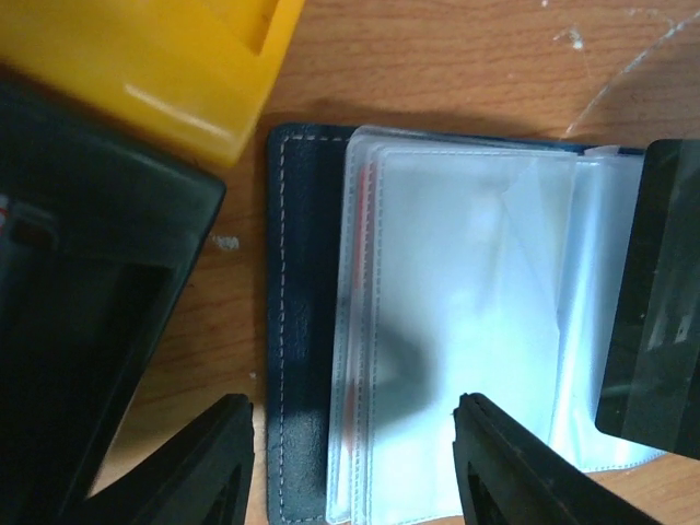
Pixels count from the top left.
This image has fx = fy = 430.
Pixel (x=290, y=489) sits 0.11 m from the camera.
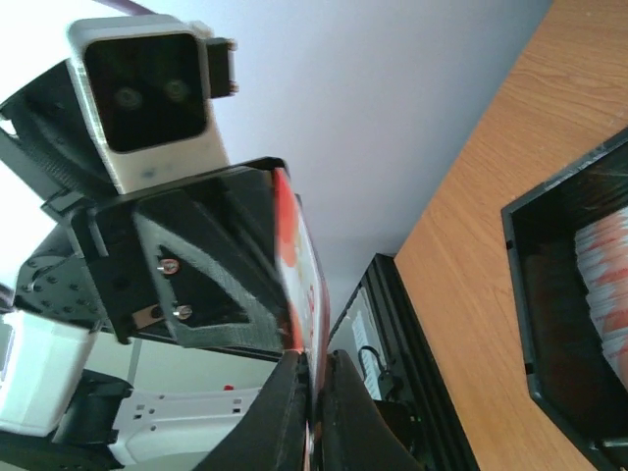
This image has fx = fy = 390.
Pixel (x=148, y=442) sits 0.38 m from the camera.
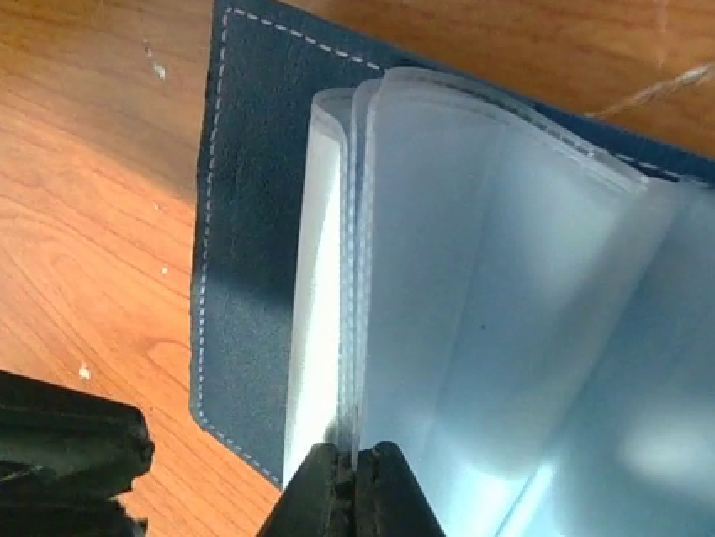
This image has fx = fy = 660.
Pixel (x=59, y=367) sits 0.23 m from the camera.
